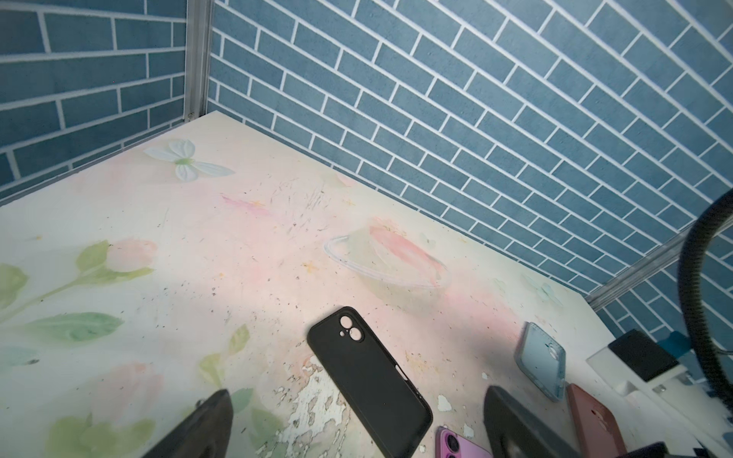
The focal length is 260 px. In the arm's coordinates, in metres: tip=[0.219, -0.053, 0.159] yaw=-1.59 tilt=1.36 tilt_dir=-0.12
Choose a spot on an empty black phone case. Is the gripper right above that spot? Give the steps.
Empty black phone case: pixel (368, 381)
Going straight down, the gripper lands: below the image
Error right in the image ≈ 0.095 m
Error up in the image ≈ 0.091 m
Image right, in the arm's axes = (cos(yaw), sin(yaw)) = (cos(-1.59), sin(-1.59)) = (-0.019, -1.000)
Image up, in the arm's axes = (-sin(yaw), cos(yaw)) = (1.000, -0.019)
Move = error right × image right + error up × image up = 0.095 × (-0.019, -1.000) + 0.091 × (1.000, -0.019) = (0.089, -0.097) m
New position = tip + move = (0.219, -0.053) + (0.089, -0.097) = (0.308, -0.150) m
Distance to move = √(0.089² + (-0.097)²) = 0.132 m
Lined up (within 0.02 m)? 0.132 ≥ 0.02, so no
